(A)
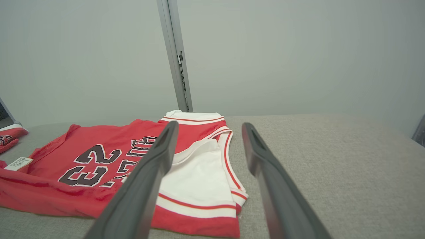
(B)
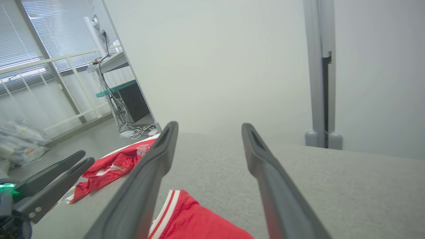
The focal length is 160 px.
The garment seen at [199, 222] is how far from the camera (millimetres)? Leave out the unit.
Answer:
213
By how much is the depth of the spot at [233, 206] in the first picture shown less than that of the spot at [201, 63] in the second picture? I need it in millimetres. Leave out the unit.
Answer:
548
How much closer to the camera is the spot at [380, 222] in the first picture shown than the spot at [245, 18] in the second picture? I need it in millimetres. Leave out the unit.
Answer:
368
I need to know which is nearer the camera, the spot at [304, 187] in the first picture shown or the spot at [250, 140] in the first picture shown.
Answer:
spot at [250, 140] in the first picture shown
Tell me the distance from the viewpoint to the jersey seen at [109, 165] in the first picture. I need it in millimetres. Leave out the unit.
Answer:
267
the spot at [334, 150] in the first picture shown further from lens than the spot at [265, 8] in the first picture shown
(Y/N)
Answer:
N
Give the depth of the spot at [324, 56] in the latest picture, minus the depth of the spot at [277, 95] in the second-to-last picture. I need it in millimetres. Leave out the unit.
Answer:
-191
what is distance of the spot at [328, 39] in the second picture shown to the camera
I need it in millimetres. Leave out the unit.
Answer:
429
